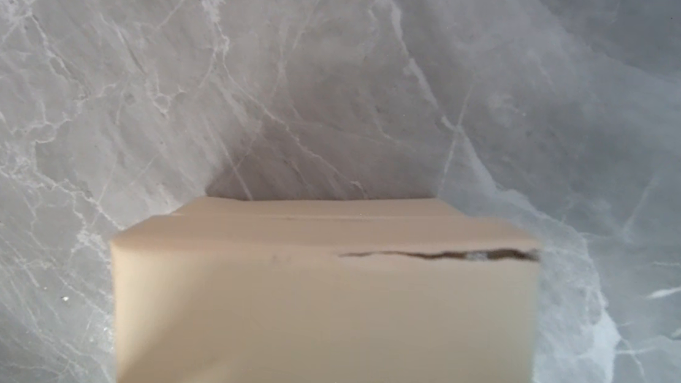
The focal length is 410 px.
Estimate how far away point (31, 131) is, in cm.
14.6
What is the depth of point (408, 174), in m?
0.14
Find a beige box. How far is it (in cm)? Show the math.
Location: (324, 334)
Edges: (118, 375), (530, 379)
Apparent size = √((530 − 118)² + (379 − 375)²) = 412 px
Physical size ≈ 8.2 cm
Distance from the camera = focal length × physical size / apparent size = 410 × 8.2 / 412 = 8.2 cm
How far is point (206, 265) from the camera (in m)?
0.08
